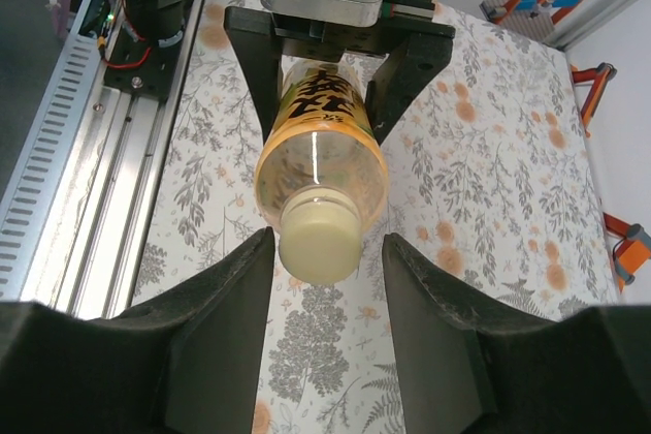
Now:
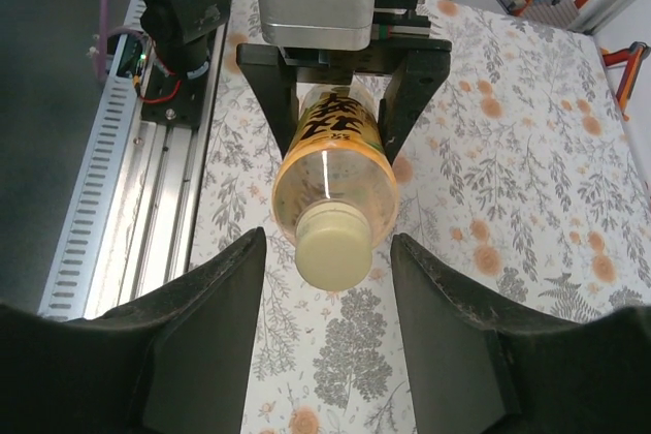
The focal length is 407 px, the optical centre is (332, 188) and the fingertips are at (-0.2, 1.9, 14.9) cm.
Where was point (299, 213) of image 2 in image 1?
[282, 196]
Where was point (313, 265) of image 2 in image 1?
[298, 255]
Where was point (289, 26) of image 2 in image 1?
out of view
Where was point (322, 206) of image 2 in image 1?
[311, 192]
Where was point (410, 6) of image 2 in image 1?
out of view
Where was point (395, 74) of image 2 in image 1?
[391, 57]
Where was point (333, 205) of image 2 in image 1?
[324, 192]
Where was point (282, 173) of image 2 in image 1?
[268, 152]
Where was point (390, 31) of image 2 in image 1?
[393, 10]
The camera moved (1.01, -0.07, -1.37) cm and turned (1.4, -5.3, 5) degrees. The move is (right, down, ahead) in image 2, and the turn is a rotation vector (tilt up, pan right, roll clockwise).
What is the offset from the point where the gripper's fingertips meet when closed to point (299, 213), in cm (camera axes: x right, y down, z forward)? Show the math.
Match in image 1: (282, 196)
Lens distortion: small
Without the rotation = (282, 196) rotated by (-1.4, 5.3, -5) degrees = (321, 209)
Shift in x = 321 − 299 = 22 px
Pixels from centre = 321 − 332 = -11 px
Depth = (focal length × move right − pixels from centre × move ahead) ÷ shift = (407 × 1.01 − (-11) × (-1.37)) ÷ 22 = (411.07 − 15.07) ÷ 22 = 396 ÷ 22 = 18.0 cm
Right of the camera = (x − centre x) × depth ÷ focal length = (299 − 332) × 18.0 ÷ 407 = -1.5 cm
Down from the camera = (y − centre y) × depth ÷ focal length = (213 − 188) × 18.0 ÷ 407 = 1.1 cm
Offset = (right, down, depth) − fingertips = (-1.5, 1.1, 18.0) − (-0.2, 1.9, 14.9) = (-1.3, -0.8, 3.1) cm
Between the fingers? no
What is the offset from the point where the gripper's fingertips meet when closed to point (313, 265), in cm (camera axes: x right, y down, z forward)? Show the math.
Match in image 1: (298, 255)
Lens distortion: small
Without the rotation = (298, 255) rotated by (-1.4, 5.3, -5) degrees = (342, 266)
Shift in x = 342 − 313 = 29 px
Pixels from centre = 342 − 332 = 10 px
Depth = (focal length × move right − pixels from centre × move ahead) ÷ shift = (407 × 1.01 − 10 × (-1.37)) ÷ 29 = (411.07 − (-13.7)) ÷ 29 = 424.77 ÷ 29 = 14.6 cm
Right of the camera = (x − centre x) × depth ÷ focal length = (313 − 332) × 14.6 ÷ 407 = -0.7 cm
Down from the camera = (y − centre y) × depth ÷ focal length = (265 − 188) × 14.6 ÷ 407 = 2.8 cm
Offset = (right, down, depth) − fingertips = (-0.7, 2.8, 14.6) − (-0.2, 1.9, 14.9) = (-0.5, 0.9, -0.3) cm
Between the fingers? yes
